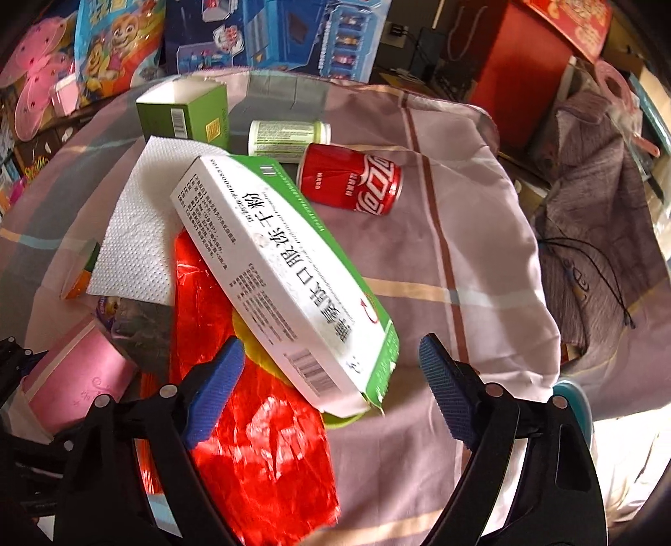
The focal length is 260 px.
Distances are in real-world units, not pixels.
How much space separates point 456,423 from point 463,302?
171mm

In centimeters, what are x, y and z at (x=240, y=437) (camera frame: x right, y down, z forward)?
(-4.3, 7.9, 9.9)

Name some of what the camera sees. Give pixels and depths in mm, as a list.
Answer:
- red soda can (352, 181): 223 mm
- long white-and-green carton (285, 277): 112 mm
- white paper towel (139, 235): 122 mm
- red plastic wrapper (260, 445): 102 mm
- open green box (185, 114): 178 mm
- pale green bottle (287, 137): 245 mm

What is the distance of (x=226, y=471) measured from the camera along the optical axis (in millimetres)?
83

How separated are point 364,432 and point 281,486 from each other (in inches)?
2.95

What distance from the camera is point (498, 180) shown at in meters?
0.269

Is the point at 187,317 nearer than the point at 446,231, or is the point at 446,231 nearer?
the point at 187,317

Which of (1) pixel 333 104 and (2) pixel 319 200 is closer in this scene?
(2) pixel 319 200

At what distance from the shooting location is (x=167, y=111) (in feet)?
0.582

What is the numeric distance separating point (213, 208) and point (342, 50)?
1.374ft

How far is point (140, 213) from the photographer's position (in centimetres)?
12.8

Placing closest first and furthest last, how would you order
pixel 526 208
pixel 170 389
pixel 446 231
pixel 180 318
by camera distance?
pixel 170 389 → pixel 180 318 → pixel 446 231 → pixel 526 208

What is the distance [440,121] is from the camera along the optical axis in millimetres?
348

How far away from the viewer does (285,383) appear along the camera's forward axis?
0.130m

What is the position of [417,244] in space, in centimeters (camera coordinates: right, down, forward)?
(8.5, -2.6, 24.7)

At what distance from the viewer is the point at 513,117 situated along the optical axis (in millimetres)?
414

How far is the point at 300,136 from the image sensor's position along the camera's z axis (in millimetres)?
247

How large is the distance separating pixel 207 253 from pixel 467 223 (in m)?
0.265
